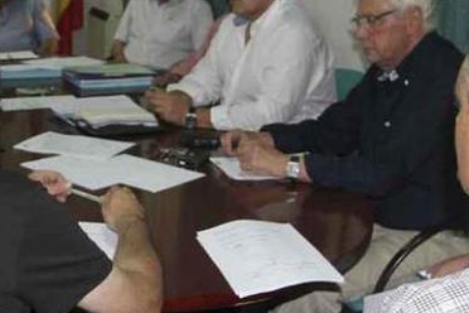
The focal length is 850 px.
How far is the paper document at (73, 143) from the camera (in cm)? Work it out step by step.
Edge pixels: (20, 141), (129, 148)
Real span ≈ 30.8 cm
Span in pixels = √((129 - 20)² + (148 - 141)²) = 109 px
Depth = focal length × real span / span in pixels = 850 × 30.8 / 109 = 240.2 cm
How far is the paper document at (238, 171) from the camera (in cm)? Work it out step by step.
Edge pixels: (210, 158), (280, 177)
Real span ≈ 18.4 cm
Span in pixels = √((280 - 210)² + (177 - 158)²) = 73 px
Depth = focal length × real span / span in pixels = 850 × 18.4 / 73 = 214.2 cm
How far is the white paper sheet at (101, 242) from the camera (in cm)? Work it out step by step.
Edge pixels: (79, 221), (114, 257)
Real span ≈ 9.8 cm
Span in pixels = √((114 - 79)² + (257 - 221)²) = 50 px
Depth = focal length × real span / span in pixels = 850 × 9.8 / 50 = 166.6 cm
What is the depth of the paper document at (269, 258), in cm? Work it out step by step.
Edge pixels: (196, 235), (343, 280)
Real span ≈ 28.6 cm
Span in pixels = √((343 - 196)² + (280 - 235)²) = 154 px
Depth = focal length × real span / span in pixels = 850 × 28.6 / 154 = 157.9 cm
